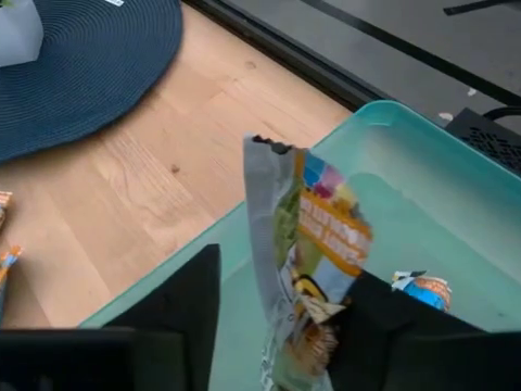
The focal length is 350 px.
What's the distance between the gripper's fingertips and the teal tray at <487, 196>?
A) 19.9 centimeters
B) 11.2 centimeters
Answer:
A) 19.9 centimeters
how far is the multicoloured bar at <314, 261> off the gripper centerline, left or right?
Answer:
Right by 0.8 centimeters
